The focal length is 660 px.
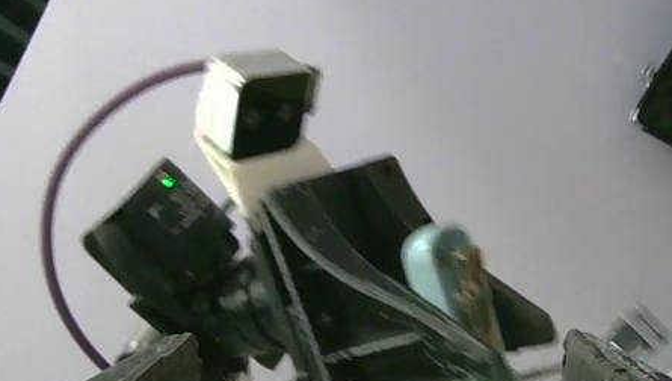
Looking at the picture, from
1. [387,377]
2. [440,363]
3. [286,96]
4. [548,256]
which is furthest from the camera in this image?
[548,256]

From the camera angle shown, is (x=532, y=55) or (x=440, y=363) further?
(x=532, y=55)

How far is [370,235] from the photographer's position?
298mm

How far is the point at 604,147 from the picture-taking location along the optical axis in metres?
0.772

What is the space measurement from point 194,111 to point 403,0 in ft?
0.909

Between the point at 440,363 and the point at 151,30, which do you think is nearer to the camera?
the point at 440,363

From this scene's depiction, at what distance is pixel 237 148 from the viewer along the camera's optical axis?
0.986 feet

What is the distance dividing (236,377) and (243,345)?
0.299ft

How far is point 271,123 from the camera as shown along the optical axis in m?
0.303

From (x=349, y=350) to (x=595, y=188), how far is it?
0.590 meters

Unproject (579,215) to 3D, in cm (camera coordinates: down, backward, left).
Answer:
(3.0, -77.1, -29.3)

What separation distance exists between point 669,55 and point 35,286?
779 millimetres

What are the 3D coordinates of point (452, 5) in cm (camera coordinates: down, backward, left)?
(-21.5, -78.9, -13.8)

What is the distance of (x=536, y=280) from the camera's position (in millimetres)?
772

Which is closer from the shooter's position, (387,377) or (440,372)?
(440,372)

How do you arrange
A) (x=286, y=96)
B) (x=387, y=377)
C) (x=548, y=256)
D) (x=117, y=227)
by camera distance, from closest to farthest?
(x=387, y=377) → (x=286, y=96) → (x=117, y=227) → (x=548, y=256)

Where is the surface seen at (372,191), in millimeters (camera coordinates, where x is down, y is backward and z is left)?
(1, -303, -17)

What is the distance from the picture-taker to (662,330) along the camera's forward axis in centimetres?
76.0

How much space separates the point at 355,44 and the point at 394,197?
0.519m

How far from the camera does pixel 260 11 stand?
802mm

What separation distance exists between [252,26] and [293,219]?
0.571 metres

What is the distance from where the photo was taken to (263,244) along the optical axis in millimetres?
288

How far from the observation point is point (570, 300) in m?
0.770
